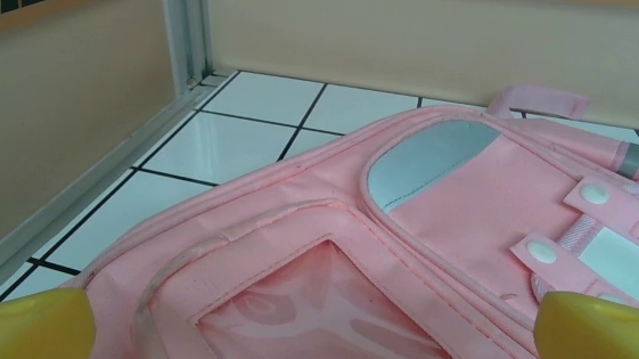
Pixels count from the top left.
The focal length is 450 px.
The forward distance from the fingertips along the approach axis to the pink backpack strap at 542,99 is 14.2 inches.
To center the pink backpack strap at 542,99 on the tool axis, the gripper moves 9.2 inches to the right and 3.4 inches down.
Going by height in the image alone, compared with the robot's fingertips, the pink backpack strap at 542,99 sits higher.
